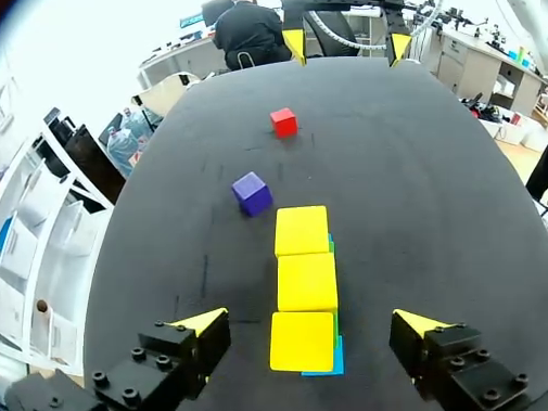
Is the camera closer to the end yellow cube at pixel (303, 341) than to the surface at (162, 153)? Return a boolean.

true

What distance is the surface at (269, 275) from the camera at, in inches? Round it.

approximately 8 inches

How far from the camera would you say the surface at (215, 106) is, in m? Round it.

approximately 0.45 meters

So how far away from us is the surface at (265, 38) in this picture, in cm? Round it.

approximately 133 centimeters

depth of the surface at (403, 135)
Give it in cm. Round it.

approximately 29 centimeters

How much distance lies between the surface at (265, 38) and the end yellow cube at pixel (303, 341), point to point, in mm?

approximately 1776 millimeters

